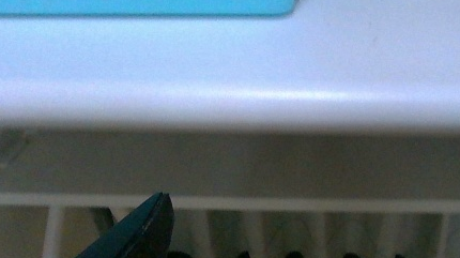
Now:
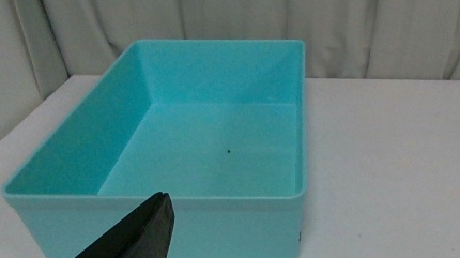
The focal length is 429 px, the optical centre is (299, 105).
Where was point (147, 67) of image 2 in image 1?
hidden
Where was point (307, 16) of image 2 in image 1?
hidden
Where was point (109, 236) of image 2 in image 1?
on the gripper
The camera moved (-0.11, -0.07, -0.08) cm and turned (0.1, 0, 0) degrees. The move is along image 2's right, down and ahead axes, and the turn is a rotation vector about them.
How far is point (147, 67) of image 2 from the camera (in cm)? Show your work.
Match in image 1: hidden, so can't triangulate
Depth ≈ 60.1 cm
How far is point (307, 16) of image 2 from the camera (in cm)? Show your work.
Match in image 1: hidden, so can't triangulate
Depth ≈ 62.0 cm
